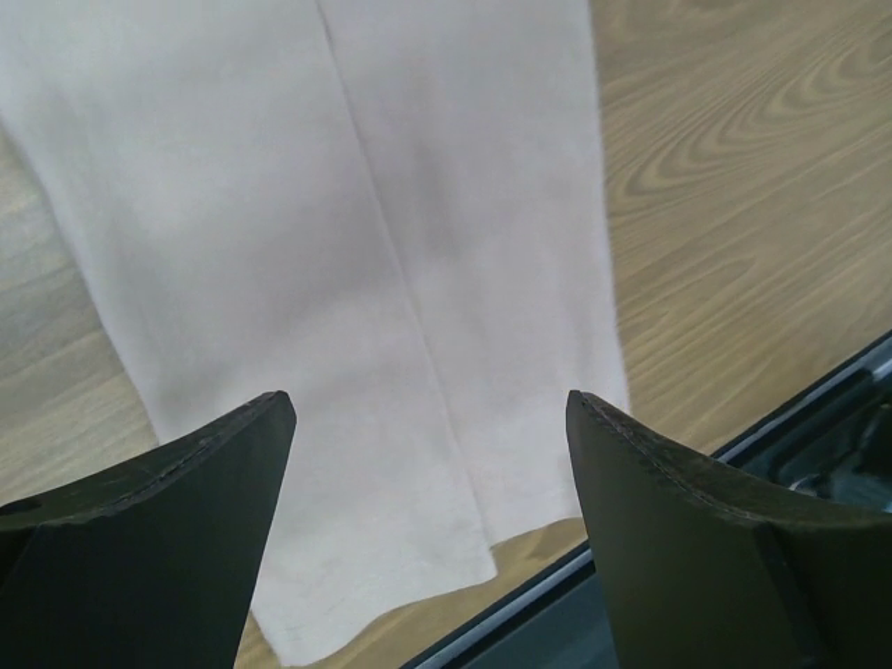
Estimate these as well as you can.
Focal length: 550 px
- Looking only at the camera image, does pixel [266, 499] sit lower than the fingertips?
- Yes.
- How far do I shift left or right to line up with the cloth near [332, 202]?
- Approximately 0.040 metres to the left.
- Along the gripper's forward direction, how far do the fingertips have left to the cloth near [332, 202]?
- Roughly 0.096 metres.
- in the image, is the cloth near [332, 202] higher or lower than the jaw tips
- In the image, the cloth near [332, 202] appears higher than the jaw tips.
